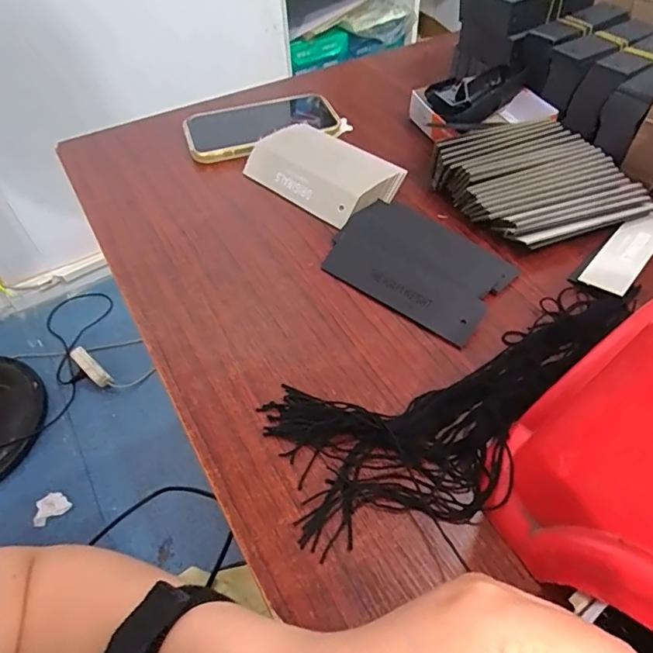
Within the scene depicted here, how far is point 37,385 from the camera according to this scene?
1267 millimetres

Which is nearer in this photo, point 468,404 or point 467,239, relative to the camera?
point 468,404

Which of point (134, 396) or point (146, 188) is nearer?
point (146, 188)

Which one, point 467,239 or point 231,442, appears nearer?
point 231,442

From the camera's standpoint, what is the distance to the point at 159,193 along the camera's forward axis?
1.531ft

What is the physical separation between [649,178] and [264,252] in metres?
0.344

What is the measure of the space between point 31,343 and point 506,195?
54.27 inches

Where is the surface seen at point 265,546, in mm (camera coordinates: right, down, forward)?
(-32, 114, 259)

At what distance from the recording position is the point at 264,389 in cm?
32.1

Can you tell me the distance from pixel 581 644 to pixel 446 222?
339 mm

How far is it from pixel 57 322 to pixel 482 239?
1.345 m

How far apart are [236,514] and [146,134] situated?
16.87 inches

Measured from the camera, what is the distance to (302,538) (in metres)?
0.261

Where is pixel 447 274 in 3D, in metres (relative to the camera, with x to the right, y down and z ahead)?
(0.090, -0.038, 0.369)

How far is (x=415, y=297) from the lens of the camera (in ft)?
1.174

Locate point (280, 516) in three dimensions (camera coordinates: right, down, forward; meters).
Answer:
(-0.025, 0.103, 0.269)

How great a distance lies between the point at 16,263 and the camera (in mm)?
1390

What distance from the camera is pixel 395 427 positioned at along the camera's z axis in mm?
289

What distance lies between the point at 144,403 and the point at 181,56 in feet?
2.626

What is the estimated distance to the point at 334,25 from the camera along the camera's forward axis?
4.531ft

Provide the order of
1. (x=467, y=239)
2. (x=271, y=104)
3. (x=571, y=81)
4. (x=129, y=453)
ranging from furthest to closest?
(x=129, y=453) → (x=271, y=104) → (x=571, y=81) → (x=467, y=239)

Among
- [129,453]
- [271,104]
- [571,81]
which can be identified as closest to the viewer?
[571,81]

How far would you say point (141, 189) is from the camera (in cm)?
47.3
